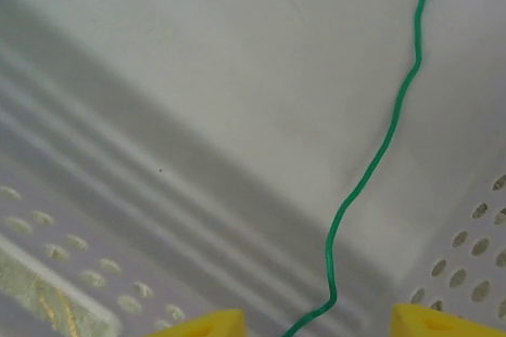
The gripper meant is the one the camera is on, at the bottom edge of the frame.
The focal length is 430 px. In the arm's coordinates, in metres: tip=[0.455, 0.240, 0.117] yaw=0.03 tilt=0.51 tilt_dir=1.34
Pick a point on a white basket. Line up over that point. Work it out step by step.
White basket: at (185, 193)
Spot straight below the gripper: (285, 259)
Offset right in the picture ~ -0.042 m
Offset up in the picture ~ 0.029 m
Picture right, in the arm's axes = (cos(yaw), sin(yaw)) = (cos(0.03), sin(0.03)) = (1.000, 0.030)
Picture up, in the arm's axes = (-sin(yaw), cos(yaw)) = (-0.030, 1.000)
Move = offset right * picture right + offset up * picture up = -0.042 * (1.000, 0.030) + 0.029 * (-0.030, 1.000) = (-0.043, 0.028) m
New position = tip + move = (0.455, 0.240) + (-0.043, 0.028) = (0.412, 0.268) m
Distance to move = sqrt((-0.043)**2 + 0.028**2) = 0.051 m
Lined up to begin with (within 0.02 m)? 0.051 >= 0.02, so no
